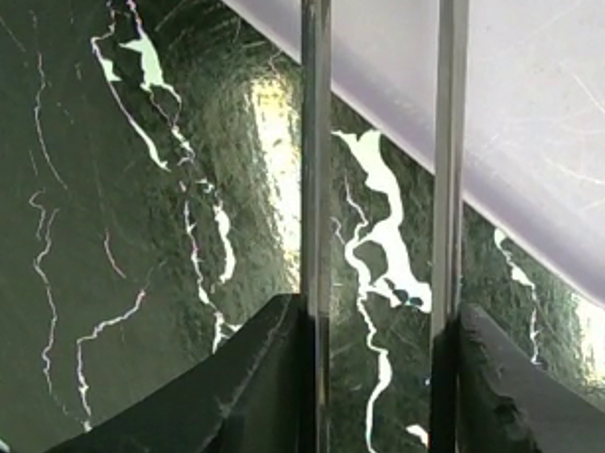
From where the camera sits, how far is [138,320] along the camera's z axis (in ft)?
0.868

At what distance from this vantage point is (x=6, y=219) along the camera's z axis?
0.259m

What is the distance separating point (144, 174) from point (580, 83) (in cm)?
13.4

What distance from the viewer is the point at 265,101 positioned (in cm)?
23.0

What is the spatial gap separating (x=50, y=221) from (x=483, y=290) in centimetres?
14.1

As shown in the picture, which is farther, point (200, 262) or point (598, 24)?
point (200, 262)

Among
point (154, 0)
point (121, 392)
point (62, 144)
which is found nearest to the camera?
point (154, 0)

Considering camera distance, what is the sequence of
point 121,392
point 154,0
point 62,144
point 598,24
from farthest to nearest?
point 121,392 → point 62,144 → point 154,0 → point 598,24

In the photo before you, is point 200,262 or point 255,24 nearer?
point 255,24

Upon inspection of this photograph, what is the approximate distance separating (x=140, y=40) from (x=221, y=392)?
157mm

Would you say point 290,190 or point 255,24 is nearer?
point 255,24

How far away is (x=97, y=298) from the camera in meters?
0.264

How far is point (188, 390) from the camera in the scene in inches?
3.88

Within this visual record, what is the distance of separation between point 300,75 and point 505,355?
0.436 feet

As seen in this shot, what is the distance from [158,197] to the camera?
0.247m

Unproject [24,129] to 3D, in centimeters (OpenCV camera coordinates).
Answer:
(-8.5, -3.0, 24.6)

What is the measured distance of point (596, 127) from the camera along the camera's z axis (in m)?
0.212

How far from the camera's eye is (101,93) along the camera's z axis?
0.238 metres

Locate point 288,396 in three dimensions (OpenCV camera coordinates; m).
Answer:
(-0.002, 0.027, 0.122)

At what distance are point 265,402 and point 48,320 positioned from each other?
0.620ft

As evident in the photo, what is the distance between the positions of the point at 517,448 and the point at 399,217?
0.158m

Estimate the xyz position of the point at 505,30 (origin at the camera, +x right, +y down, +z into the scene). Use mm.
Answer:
(56, -54, 208)

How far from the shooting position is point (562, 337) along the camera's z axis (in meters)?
0.241
